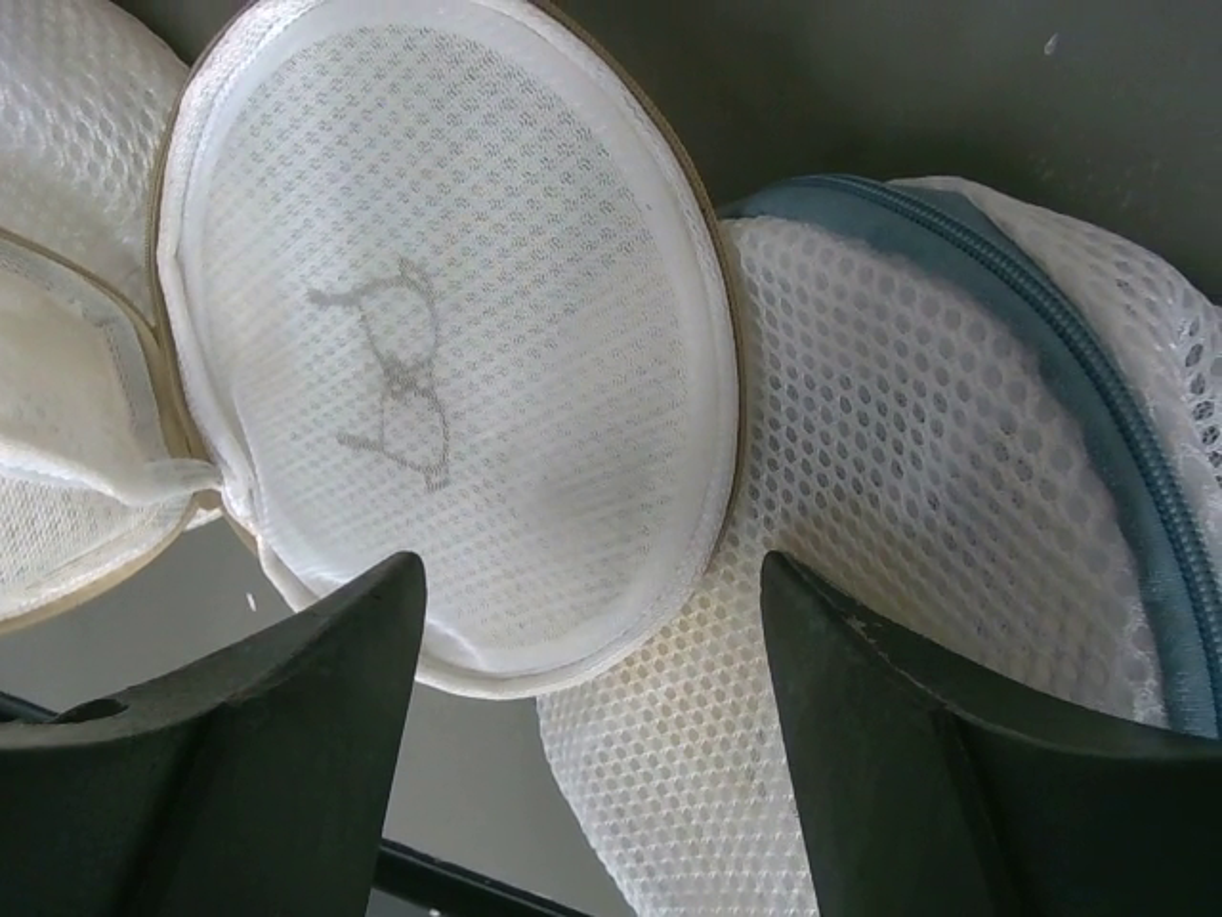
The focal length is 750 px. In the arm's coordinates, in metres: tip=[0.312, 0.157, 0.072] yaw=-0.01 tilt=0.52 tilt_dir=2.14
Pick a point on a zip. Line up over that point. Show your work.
Zip: pixel (1037, 291)
Going straight down, the gripper lands at: (609, 537)
Gap right in the image ≈ 0.064 m
Gap up in the image ≈ 0.062 m
Image right, in the arm's axes = (cos(yaw), sin(yaw)) = (cos(-0.01), sin(-0.01)) = (1.000, -0.010)
Image up, in the arm's axes = (-sin(yaw), cos(yaw)) = (0.010, 1.000)
Move = gap right × image right + gap up × image up = 0.064 × (1.000, -0.010) + 0.062 × (0.010, 1.000) = (0.065, 0.061) m
New position = tip + move = (0.312, 0.157) + (0.065, 0.061) = (0.377, 0.218) m
Distance to move = √(0.065² + 0.061²) = 0.089 m
Lined up before moving (within 0.02 m)? 0.089 ≥ 0.02, so no
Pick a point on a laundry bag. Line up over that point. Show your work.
Laundry bag: pixel (982, 377)
Going straight down, the gripper lands at: (609, 537)
Gap right in the image ≈ 0.061 m
Gap up in the image ≈ 0.049 m
Image right, in the arm's axes = (cos(yaw), sin(yaw)) = (cos(-0.01), sin(-0.01)) = (1.000, -0.010)
Image up, in the arm's axes = (-sin(yaw), cos(yaw)) = (0.010, 1.000)
Move = gap right × image right + gap up × image up = 0.061 × (1.000, -0.010) + 0.049 × (0.010, 1.000) = (0.061, 0.048) m
New position = tip + move = (0.312, 0.157) + (0.061, 0.048) = (0.373, 0.205) m
Distance to move = √(0.061² + 0.048²) = 0.078 m
Lined up before moving (within 0.02 m)? 0.078 ≥ 0.02, so no
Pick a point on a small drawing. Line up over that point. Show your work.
Small drawing: pixel (396, 306)
Going straight down, the gripper lands at: (609, 537)
Gap right in the image ≈ -0.058 m
Gap up in the image ≈ 0.040 m
Image right, in the arm's axes = (cos(yaw), sin(yaw)) = (cos(-0.01), sin(-0.01)) = (1.000, -0.010)
Image up, in the arm's axes = (-sin(yaw), cos(yaw)) = (0.010, 1.000)
Move = gap right × image right + gap up × image up = -0.058 × (1.000, -0.010) + 0.040 × (0.010, 1.000) = (-0.058, 0.041) m
New position = tip + move = (0.312, 0.157) + (-0.058, 0.041) = (0.254, 0.198) m
Distance to move = √((-0.058)² + 0.041²) = 0.071 m
Lined up before moving (within 0.02 m)? 0.071 ≥ 0.02, so no
